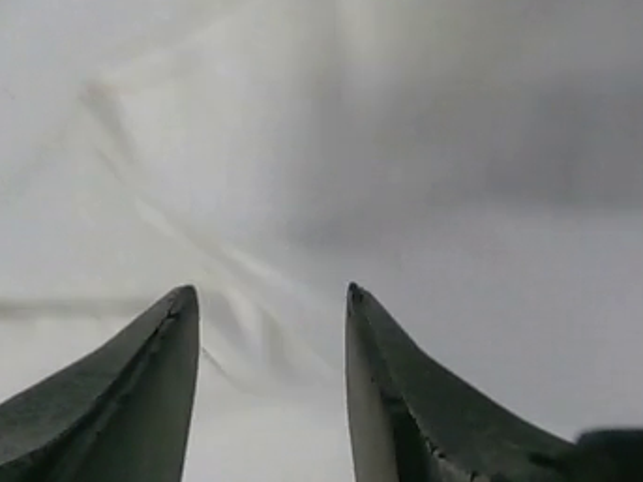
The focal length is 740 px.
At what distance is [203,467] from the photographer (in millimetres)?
242

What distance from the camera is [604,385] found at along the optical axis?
229mm

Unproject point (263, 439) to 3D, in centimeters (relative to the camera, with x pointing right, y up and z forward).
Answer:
(-1.9, -6.3, 23.7)

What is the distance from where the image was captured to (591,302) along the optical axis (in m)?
0.22

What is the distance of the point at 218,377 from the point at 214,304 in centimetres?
2.5

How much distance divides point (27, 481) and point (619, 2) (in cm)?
17.9

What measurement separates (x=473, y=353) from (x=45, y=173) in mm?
136

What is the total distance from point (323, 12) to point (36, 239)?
0.342ft

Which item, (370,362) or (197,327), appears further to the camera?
(197,327)

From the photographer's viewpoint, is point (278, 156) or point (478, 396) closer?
point (478, 396)

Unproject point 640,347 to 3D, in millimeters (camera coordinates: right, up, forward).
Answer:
(95, -32, 224)

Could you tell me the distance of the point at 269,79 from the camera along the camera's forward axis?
193 millimetres

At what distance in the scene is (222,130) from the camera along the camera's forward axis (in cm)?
19.9

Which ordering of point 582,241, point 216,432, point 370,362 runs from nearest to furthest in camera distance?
point 370,362 → point 582,241 → point 216,432

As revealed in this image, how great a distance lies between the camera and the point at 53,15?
18.7 centimetres

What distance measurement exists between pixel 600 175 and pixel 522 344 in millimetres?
55

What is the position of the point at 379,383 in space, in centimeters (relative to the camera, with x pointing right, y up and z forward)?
(0.7, -1.8, 9.7)

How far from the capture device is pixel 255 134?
199 mm

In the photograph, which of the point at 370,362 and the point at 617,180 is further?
the point at 617,180

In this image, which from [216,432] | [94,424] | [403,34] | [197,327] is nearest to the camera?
[94,424]

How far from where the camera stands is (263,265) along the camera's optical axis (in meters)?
0.21

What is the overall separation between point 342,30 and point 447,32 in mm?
27

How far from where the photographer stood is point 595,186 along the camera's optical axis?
0.20m
